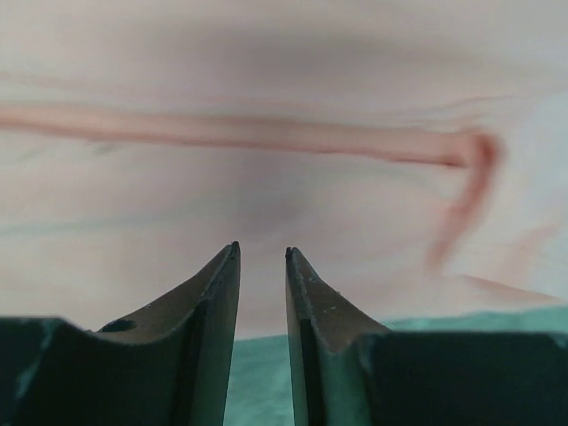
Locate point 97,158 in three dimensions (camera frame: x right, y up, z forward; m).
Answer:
(-0.077, 0.023, 0.160)

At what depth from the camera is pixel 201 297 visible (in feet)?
0.31

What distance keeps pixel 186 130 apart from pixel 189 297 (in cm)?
9.6

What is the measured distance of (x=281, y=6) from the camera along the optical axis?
0.534ft

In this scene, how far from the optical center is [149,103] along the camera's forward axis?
15.9cm

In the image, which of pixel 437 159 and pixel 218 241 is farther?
pixel 437 159

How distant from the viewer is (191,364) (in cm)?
7.4

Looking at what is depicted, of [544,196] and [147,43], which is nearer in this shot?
[147,43]

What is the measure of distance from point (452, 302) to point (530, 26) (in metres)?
0.18

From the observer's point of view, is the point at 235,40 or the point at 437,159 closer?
the point at 235,40

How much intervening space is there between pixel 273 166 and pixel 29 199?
10.6cm

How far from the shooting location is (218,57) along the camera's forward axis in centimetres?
16.2

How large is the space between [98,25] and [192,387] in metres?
0.13

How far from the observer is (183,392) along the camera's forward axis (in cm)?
6.9

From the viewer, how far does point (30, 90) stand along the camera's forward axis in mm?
143

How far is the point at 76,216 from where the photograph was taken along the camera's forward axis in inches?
6.55

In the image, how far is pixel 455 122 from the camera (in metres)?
0.22

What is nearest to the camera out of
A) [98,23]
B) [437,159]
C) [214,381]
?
[214,381]

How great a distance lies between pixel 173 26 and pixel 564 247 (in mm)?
322

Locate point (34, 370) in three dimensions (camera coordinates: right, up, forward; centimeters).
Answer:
(-2.1, -1.3, 3.2)

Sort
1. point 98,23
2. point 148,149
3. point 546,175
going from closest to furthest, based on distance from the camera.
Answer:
point 98,23
point 148,149
point 546,175

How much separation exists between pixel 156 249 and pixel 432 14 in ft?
0.57

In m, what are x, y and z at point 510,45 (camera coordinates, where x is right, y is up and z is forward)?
(0.124, 0.092, 0.213)
